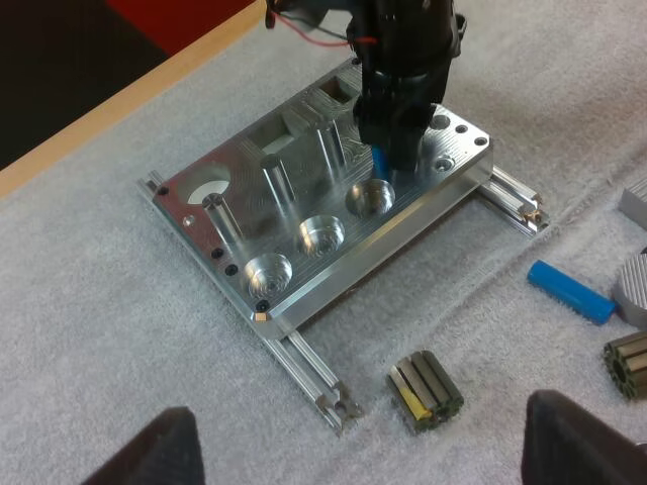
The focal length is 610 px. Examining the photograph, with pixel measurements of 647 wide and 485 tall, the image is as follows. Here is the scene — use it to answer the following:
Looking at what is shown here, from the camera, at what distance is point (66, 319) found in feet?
1.75

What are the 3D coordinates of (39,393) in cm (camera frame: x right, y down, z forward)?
(-23.7, 11.2, 49.6)

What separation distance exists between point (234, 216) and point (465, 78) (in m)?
0.28

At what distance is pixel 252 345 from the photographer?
0.48 m

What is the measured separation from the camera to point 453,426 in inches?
16.52

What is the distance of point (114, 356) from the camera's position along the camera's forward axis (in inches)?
19.81

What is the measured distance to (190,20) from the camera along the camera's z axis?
3.484 feet

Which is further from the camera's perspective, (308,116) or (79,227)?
(79,227)

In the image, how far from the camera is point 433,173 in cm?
47.7

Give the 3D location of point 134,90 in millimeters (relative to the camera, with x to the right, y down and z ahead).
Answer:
(-227, -185, 700)

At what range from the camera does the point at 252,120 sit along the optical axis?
24.91 inches

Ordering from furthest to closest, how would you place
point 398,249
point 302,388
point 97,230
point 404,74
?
point 97,230 > point 398,249 > point 302,388 > point 404,74

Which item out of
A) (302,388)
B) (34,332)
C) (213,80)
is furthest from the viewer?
(213,80)

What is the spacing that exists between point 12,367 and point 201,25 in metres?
0.75

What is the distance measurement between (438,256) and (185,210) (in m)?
0.21

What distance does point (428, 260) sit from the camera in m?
0.50

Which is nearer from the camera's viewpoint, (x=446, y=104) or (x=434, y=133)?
(x=434, y=133)

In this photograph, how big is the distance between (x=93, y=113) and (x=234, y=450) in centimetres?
43.5

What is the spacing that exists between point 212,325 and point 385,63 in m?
0.25

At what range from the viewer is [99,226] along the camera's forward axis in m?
0.59

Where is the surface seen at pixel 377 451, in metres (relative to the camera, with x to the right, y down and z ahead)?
(0.028, 0.134, 0.420)

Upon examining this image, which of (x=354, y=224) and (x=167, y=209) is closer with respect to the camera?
(x=354, y=224)

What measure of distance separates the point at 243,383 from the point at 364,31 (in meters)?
0.27
